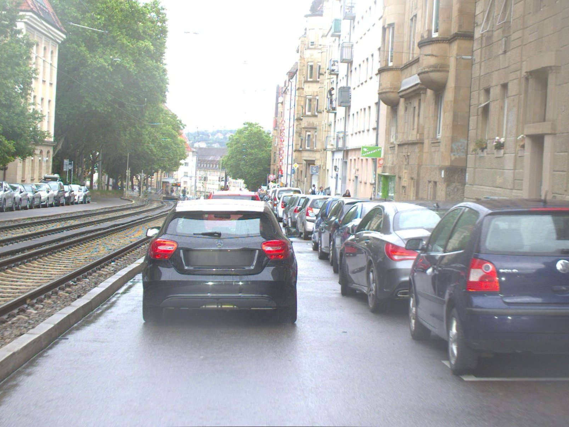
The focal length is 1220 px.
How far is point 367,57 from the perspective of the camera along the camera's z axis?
72.8m

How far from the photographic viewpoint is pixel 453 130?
40.0 m

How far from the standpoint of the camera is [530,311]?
9.68 metres

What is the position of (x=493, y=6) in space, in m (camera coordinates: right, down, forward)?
(5.80, -5.72, 33.99)

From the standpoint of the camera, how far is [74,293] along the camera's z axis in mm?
17326

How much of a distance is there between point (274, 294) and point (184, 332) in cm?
110

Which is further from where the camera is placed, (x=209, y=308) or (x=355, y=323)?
(x=355, y=323)

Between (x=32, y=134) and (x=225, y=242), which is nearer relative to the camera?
(x=225, y=242)

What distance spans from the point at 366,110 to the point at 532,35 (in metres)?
42.7

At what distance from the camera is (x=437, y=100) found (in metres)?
44.1

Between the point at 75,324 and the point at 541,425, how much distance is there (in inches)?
242

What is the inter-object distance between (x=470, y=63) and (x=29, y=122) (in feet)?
146

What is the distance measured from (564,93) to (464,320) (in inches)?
644

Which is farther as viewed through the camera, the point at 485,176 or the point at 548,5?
the point at 485,176

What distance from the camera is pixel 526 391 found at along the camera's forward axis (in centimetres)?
957

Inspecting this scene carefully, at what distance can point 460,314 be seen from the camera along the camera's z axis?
10012mm

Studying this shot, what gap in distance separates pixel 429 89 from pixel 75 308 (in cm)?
3185

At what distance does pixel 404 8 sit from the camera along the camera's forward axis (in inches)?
2037

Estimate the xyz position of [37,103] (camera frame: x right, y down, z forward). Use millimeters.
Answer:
(-16058, -7087, 78838)

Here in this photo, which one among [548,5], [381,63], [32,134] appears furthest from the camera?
[32,134]

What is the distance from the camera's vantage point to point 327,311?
15615mm

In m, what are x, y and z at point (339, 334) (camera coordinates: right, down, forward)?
(0.58, 1.28, 12.96)

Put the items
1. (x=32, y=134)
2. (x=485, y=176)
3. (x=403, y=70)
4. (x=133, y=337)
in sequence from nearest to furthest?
(x=133, y=337), (x=485, y=176), (x=403, y=70), (x=32, y=134)
